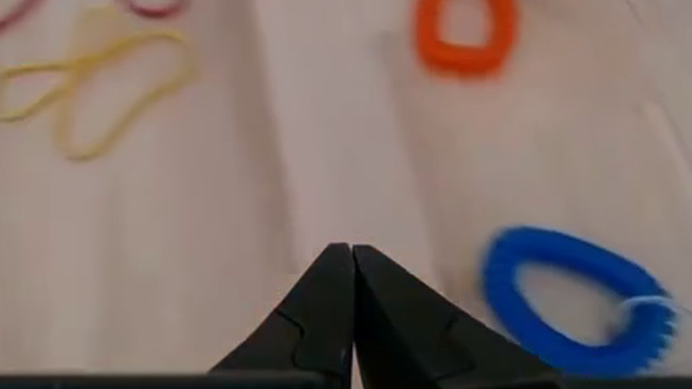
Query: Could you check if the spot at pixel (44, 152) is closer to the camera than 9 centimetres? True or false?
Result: false
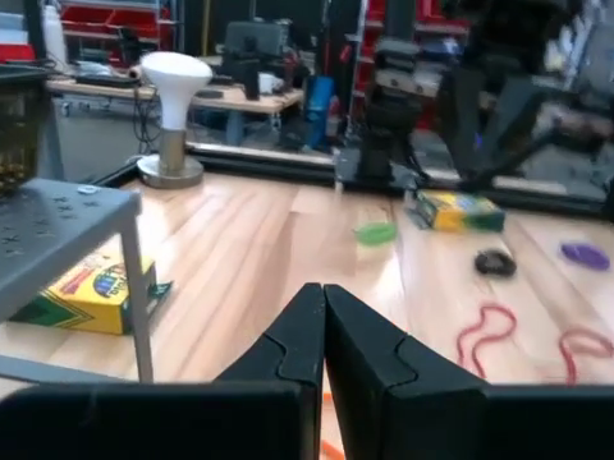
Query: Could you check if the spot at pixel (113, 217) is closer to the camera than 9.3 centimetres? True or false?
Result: false
